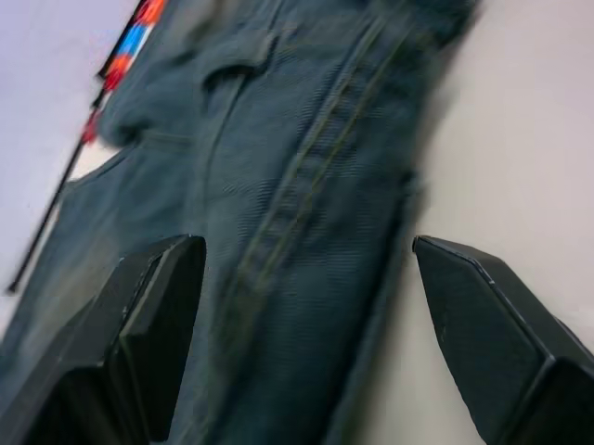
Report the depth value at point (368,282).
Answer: 10.5 cm
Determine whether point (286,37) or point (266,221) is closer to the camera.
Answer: Point (266,221)
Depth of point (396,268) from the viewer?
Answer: 11.7 cm
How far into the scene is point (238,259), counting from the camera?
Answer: 10.5 cm
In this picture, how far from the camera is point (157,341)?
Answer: 6.3 cm
